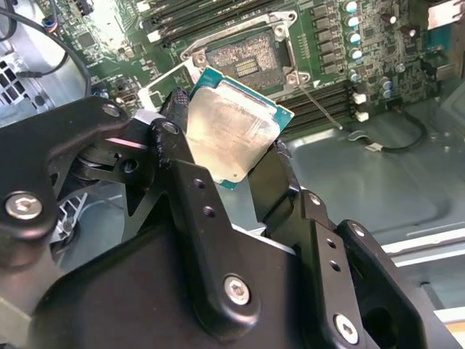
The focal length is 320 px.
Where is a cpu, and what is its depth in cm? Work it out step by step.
Position in the image: (230, 125)
Edges: (188, 109), (265, 153)
Span in the image = √((265 − 188)² + (153 − 109)²) = 89 px
Actual span ≈ 4.1 cm
Distance = focal length × actual span ÷ span in the image = 320 × 4.1 ÷ 89 = 14.7 cm
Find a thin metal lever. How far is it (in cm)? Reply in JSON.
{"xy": [327, 114], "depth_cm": 31.1}
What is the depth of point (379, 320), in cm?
8.9
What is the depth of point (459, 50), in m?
0.251
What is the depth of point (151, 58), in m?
0.286
